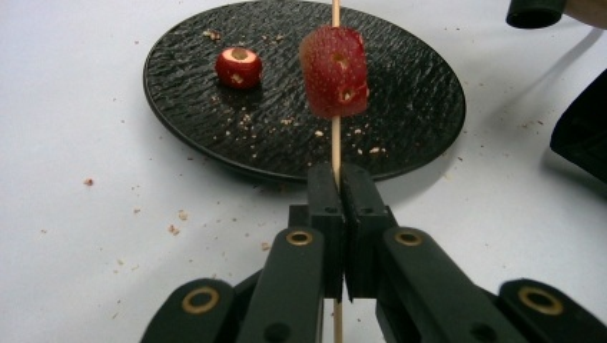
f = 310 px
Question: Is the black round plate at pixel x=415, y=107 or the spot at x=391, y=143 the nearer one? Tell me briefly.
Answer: The spot at x=391, y=143, by the look of it.

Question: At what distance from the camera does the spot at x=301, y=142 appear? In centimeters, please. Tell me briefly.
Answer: The spot at x=301, y=142 sits about 17.5 cm away.

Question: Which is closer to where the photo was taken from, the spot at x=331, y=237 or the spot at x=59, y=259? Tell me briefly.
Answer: The spot at x=331, y=237 is in front.

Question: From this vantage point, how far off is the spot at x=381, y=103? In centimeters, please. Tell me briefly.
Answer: Estimated at 21.0 cm.

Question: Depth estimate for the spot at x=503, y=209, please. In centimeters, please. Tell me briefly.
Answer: It's roughly 17.3 cm from the lens.

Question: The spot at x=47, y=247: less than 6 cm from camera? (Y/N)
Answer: N

